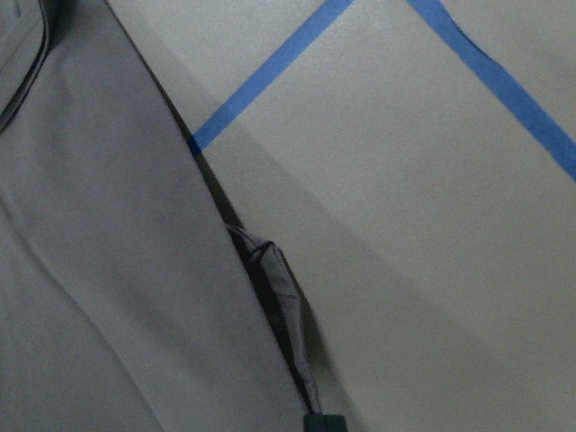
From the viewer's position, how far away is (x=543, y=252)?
0.176m

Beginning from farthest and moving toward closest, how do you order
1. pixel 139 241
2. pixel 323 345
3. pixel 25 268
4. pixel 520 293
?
pixel 25 268 → pixel 139 241 → pixel 323 345 → pixel 520 293

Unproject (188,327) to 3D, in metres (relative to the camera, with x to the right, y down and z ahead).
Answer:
(-0.052, 0.059, 0.216)

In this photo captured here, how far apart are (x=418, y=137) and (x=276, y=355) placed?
122 millimetres

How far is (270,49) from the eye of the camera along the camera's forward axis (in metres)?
0.209

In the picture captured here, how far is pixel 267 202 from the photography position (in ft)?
0.697

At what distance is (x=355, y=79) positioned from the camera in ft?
0.647

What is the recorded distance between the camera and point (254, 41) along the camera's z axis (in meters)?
0.212

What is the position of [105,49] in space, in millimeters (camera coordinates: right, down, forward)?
(-106, -95, 239)

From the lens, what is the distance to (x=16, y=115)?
257 millimetres

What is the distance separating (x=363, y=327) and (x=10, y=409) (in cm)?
23.7

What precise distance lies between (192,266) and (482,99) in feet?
0.525

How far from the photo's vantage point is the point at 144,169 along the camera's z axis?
0.229m

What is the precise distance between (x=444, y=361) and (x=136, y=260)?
165 millimetres

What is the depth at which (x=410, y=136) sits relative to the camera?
191mm

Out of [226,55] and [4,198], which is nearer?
[226,55]

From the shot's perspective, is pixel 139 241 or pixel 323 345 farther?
pixel 139 241

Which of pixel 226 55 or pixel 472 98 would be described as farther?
pixel 226 55

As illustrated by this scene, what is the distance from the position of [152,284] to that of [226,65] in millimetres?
123

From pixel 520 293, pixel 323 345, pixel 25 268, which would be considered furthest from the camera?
pixel 25 268

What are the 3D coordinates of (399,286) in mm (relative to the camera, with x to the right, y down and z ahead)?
(51, 34, 195)

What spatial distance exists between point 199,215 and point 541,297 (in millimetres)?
164

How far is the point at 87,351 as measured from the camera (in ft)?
0.803
